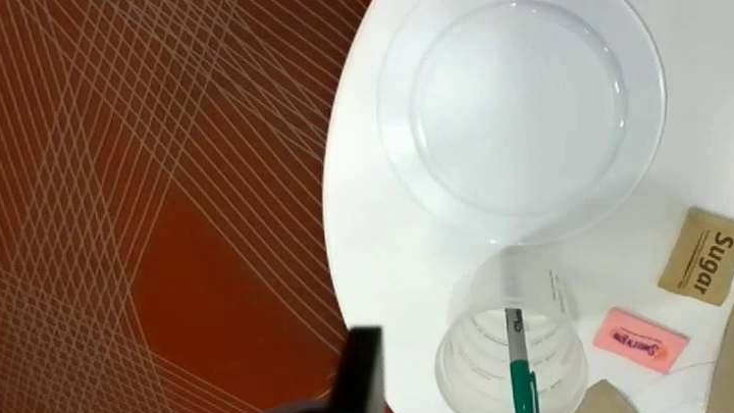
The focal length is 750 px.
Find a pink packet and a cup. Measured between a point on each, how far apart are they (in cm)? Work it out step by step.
Pink packet: at (628, 337), depth ≈ 55.8 cm
Cup: at (515, 280), depth ≈ 50.3 cm
Difference in the image plane ≈ 9.9 cm
Depth difference = 55.8 - 50.3 = 5.5 cm
Straight-line distance = √(difference in the image plane² + depth difference²) = √(9.9² + 5.5²) = 11.3 cm
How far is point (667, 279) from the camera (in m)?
0.53
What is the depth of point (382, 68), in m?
0.50
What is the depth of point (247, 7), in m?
0.80
